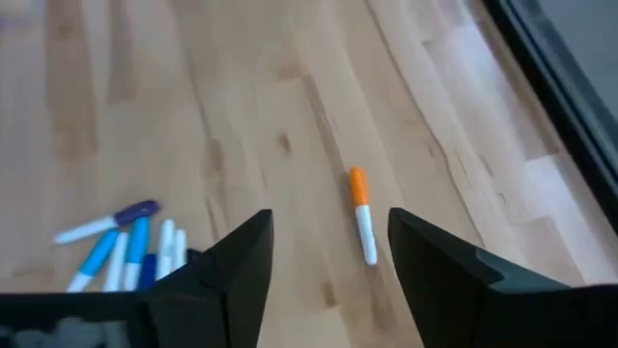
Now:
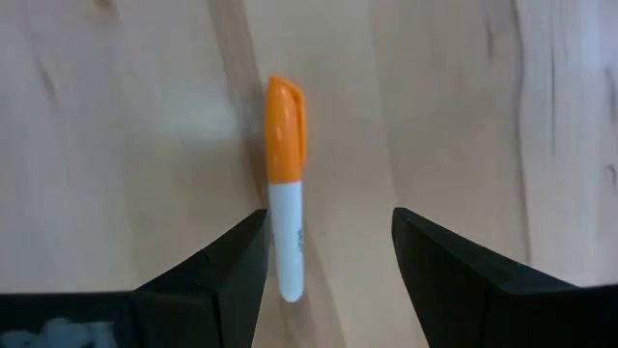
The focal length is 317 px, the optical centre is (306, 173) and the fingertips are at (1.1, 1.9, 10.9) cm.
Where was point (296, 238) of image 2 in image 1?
[370, 230]
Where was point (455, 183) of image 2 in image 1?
[436, 204]
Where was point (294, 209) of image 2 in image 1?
[366, 217]
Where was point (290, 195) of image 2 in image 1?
[364, 210]
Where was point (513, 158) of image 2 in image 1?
[456, 192]
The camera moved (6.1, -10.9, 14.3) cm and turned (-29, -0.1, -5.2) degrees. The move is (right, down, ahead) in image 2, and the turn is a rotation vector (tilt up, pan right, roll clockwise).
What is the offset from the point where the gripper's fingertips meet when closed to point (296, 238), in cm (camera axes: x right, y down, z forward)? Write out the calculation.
In image 1: (370, 230)
Lens distortion: small
Corrected for the turn = (370, 230) rotated by (29, 0.1, 5.2) degrees = (375, 71)
Parallax in y = 71 - 238 = -167 px
Pixels from centre = 71 - 173 = -102 px
Depth = (focal length · move down - pixels from centre · move ahead) / parallax = (317 · (-10.9) - (-102) · 14.3) / (-167) = (-3455.3 - (-1458.6)) / (-167) = -1996.7 / (-167) = 12.0 cm
Right of the camera = (x - centre x) · depth / focal length = (296 - 306) · 12.0 / 317 = -0.4 cm
Down from the camera = (y - centre y) · depth / focal length = (238 - 173) · 12.0 / 317 = 2.5 cm
Offset = (right, down, depth) - fingertips = (-0.4, 2.5, 12.0) - (1.1, 1.9, 10.9) = (-1.5, 0.6, 1.1) cm
Is that point where the fingertips would close? maybe
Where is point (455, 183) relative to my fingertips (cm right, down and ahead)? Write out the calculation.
In image 1: (436, 204)
Lens distortion: small
Corrected for the turn = (436, 204) rotated by (29, 0.1, 5.2) degrees = (450, 49)
Parallax in y = 49 - 183 = -134 px
Pixels from centre = 49 - 173 = -124 px
Depth = (focal length · move down - pixels from centre · move ahead) / parallax = (317 · (-10.9) - (-124) · 14.3) / (-134) = (-3455.3 - (-1773.2)) / (-134) = -1682.1 / (-134) = 12.6 cm
Right of the camera = (x - centre x) · depth / focal length = (455 - 306) · 12.6 / 317 = 5.9 cm
Down from the camera = (y - centre y) · depth / focal length = (183 - 173) · 12.6 / 317 = 0.4 cm
Offset = (right, down, depth) - fingertips = (5.9, 0.4, 12.6) - (1.1, 1.9, 10.9) = (4.8, -1.5, 1.7) cm
Is that point where the fingertips would close? no
